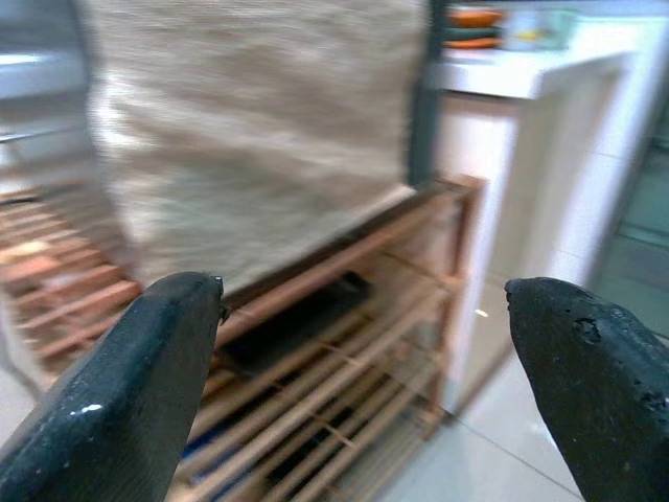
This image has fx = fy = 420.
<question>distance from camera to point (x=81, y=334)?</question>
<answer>The camera is 39.0 centimetres from point (x=81, y=334).</answer>
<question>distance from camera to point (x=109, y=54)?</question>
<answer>The camera is 27.0 centimetres from point (x=109, y=54).</answer>
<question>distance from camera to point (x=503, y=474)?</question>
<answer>The camera is 88.1 centimetres from point (x=503, y=474).</answer>
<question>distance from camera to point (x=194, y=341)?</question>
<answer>The camera is 8.2 centimetres from point (x=194, y=341).</answer>
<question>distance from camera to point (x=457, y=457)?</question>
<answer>The camera is 90.9 centimetres from point (x=457, y=457).</answer>
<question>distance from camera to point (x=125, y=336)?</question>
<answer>The camera is 6.7 centimetres from point (x=125, y=336).</answer>
